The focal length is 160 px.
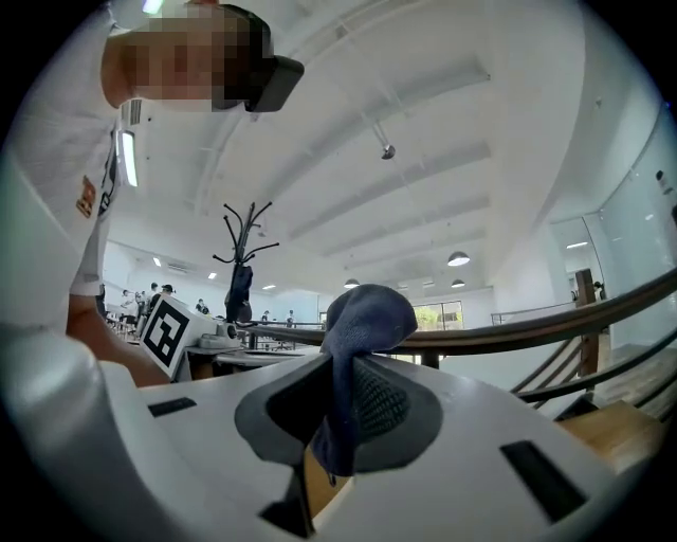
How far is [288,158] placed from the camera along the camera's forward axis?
2.915 meters

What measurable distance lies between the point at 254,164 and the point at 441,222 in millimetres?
5260

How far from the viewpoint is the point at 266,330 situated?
1.128m

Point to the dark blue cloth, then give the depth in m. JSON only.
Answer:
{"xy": [365, 313], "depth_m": 0.111}

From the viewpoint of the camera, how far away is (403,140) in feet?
8.208

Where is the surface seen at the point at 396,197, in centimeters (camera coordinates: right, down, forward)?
(146.1, -202.6, 382.6)

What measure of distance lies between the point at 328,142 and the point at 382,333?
12.241 feet

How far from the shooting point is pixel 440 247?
527.8 centimetres

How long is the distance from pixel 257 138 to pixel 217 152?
882 mm

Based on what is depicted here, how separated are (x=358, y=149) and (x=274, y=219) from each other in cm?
316.1

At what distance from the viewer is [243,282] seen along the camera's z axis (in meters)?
0.737

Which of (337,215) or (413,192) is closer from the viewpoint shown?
(413,192)

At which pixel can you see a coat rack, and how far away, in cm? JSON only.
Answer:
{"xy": [241, 255], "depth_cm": 80.4}

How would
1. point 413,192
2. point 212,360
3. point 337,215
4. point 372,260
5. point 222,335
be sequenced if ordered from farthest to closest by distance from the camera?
1. point 372,260
2. point 337,215
3. point 413,192
4. point 222,335
5. point 212,360

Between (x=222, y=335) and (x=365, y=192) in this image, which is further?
(x=365, y=192)

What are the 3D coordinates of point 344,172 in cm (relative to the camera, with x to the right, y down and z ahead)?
(9.5, -235.1, 329.4)

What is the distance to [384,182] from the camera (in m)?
3.489

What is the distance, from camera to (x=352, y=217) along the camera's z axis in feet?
15.165

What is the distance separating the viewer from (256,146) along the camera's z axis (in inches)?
98.00
